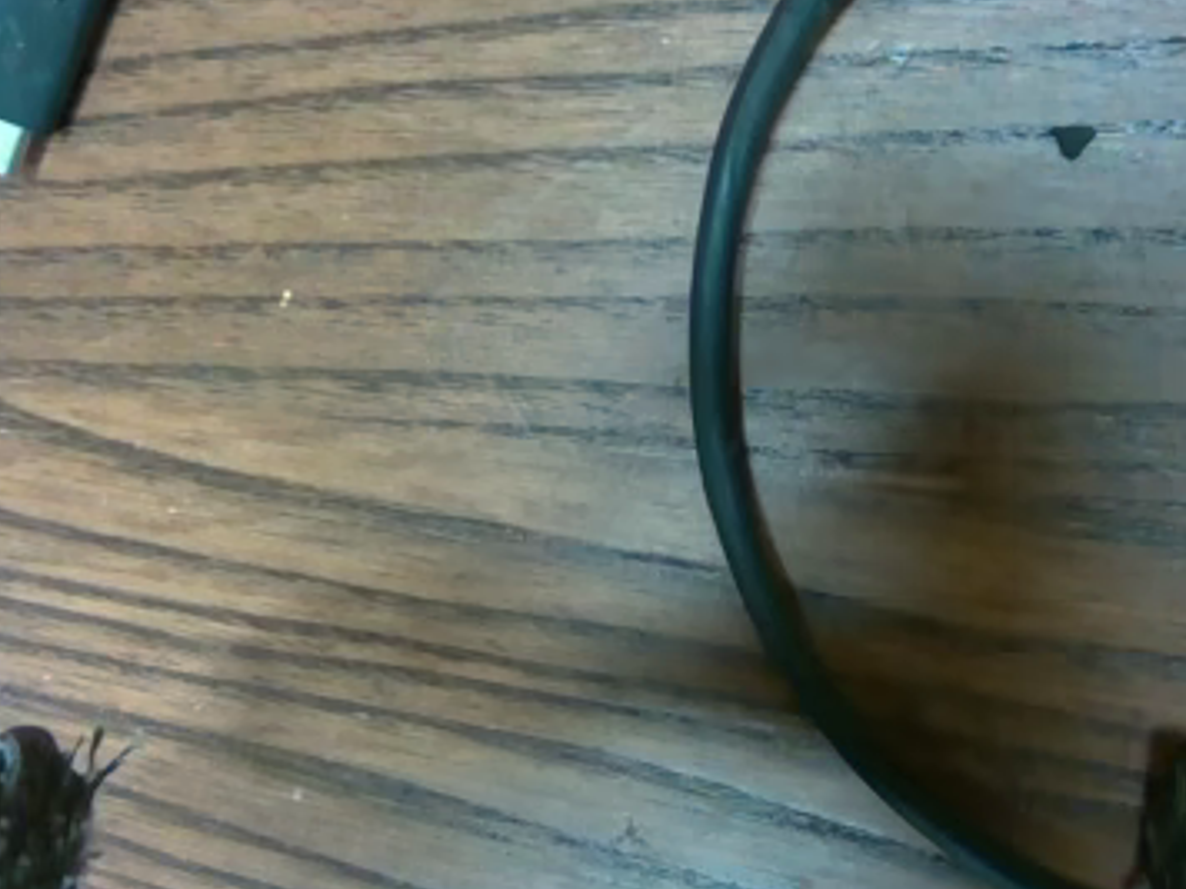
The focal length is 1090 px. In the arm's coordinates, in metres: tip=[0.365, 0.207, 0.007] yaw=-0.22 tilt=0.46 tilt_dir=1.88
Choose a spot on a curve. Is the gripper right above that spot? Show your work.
Curve: pixel (724, 367)
Spot straight below the gripper: (669, 729)
Error right in the picture ≈ 0.006 m
Error up in the picture ≈ 0.036 m
Picture right, in the arm's axes = (cos(yaw), sin(yaw)) = (cos(-0.22), sin(-0.22)) = (0.976, -0.218)
Picture up, in the arm's axes = (-sin(yaw), cos(yaw)) = (0.218, 0.976)
Move = error right × picture right + error up × picture up = 0.006 × (0.976, -0.218) + 0.036 × (0.218, 0.976) = (0.014, 0.034) m
New position = tip + move = (0.365, 0.207) + (0.014, 0.034) = (0.379, 0.241) m
Distance to move = √(0.014² + 0.034²) = 0.037 m
Lined up (within 0.02 m)? 0.037 ≥ 0.02, so no
